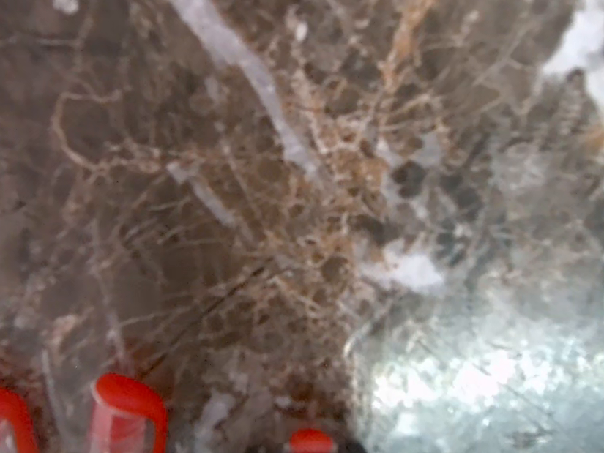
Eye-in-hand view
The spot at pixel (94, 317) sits 0.089 metres from the camera.
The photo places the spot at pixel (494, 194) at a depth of 0.083 metres.
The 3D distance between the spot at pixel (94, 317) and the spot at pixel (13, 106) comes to 0.036 metres.
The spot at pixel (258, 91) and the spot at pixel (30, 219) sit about 0.043 metres from each other.
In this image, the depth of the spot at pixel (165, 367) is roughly 0.092 metres.
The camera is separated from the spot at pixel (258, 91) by 0.076 metres.
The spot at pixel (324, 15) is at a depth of 0.073 metres.
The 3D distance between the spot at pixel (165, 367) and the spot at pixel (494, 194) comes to 0.065 metres.
